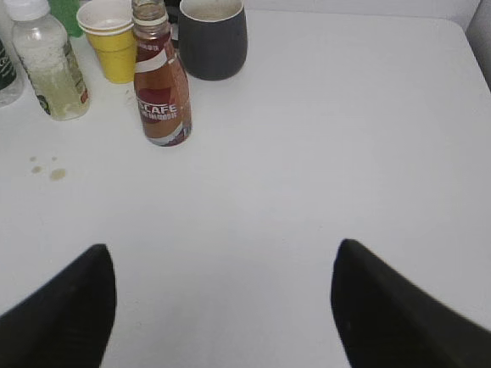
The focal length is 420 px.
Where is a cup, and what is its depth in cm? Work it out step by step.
Position in the image: (212, 25)
Opposite edges: (179, 40), (247, 40)
Apparent span = 247 - 179 = 68 px
Actual span ≈ 8.4 cm
Depth = focal length · actual span / apparent span = 420 · 8.4 / 68 = 51.9 cm
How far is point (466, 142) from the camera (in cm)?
46.7
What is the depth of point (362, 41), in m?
0.586
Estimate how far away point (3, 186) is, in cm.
43.4
